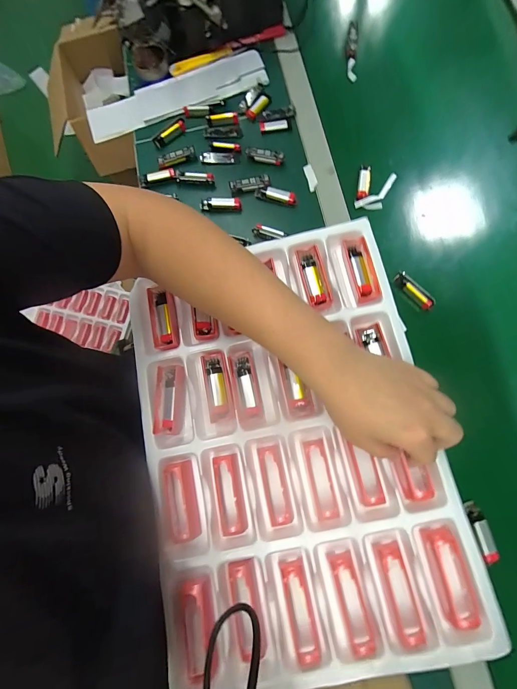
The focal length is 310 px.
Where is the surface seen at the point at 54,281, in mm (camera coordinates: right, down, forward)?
(-170, -52, 259)

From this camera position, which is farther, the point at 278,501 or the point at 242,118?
the point at 242,118

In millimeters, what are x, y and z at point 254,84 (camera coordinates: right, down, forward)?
(-8, -490, 586)

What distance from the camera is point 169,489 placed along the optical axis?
0.340 meters

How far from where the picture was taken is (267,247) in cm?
39.7

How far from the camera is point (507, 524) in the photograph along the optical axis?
454 millimetres

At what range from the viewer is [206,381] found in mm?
369

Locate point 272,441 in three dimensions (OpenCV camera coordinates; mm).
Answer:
(15, 108, 345)

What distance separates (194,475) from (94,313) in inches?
36.25

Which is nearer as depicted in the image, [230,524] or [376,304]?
[230,524]

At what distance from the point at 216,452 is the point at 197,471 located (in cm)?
3.0

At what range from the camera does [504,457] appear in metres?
0.492

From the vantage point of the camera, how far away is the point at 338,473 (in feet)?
1.091

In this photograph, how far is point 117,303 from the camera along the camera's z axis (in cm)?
110.9

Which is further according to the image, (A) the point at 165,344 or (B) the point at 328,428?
(A) the point at 165,344

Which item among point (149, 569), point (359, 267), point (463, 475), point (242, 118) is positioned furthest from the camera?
point (242, 118)

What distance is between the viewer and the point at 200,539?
33.4 centimetres

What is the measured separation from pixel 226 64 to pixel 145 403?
66.0 centimetres

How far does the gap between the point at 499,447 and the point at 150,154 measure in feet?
2.653

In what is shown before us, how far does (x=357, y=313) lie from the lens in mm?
364

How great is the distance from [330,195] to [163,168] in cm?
31.6

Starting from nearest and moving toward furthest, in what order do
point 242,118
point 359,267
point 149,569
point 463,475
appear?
point 149,569
point 359,267
point 463,475
point 242,118

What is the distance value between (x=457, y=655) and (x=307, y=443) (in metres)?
0.221
